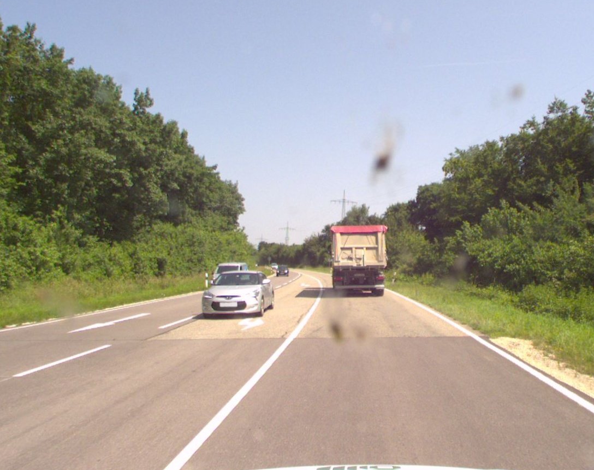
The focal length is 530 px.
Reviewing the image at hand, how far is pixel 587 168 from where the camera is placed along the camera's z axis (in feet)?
111

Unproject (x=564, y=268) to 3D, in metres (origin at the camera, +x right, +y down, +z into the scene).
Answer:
(10.59, 1.30, 19.83)

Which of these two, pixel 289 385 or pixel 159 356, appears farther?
pixel 159 356

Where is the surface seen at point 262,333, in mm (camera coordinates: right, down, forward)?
(-705, 2218, 12104)

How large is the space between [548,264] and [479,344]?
1208 cm

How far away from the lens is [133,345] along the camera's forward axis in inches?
424

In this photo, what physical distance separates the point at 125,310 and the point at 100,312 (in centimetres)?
106

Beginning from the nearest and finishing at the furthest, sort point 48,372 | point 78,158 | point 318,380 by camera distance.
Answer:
1. point 318,380
2. point 48,372
3. point 78,158

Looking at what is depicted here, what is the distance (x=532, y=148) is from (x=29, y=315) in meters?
31.7

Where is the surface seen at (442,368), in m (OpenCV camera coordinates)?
(2.16, 1.93, 7.49)

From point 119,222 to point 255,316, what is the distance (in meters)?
40.3

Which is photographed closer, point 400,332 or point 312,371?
point 312,371

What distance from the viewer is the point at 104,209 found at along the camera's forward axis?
5277 cm

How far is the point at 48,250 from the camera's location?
25631mm

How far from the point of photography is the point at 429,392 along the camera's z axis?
6.09 metres

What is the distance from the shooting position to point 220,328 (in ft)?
43.6

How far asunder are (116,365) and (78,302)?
14333mm

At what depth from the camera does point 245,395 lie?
642 cm

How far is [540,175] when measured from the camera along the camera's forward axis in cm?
3482

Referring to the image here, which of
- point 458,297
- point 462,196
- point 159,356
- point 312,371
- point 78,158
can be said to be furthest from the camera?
point 462,196

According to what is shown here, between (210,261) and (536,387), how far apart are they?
165ft

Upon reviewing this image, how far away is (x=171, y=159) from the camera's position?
59.5 meters

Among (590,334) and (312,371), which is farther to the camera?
(590,334)
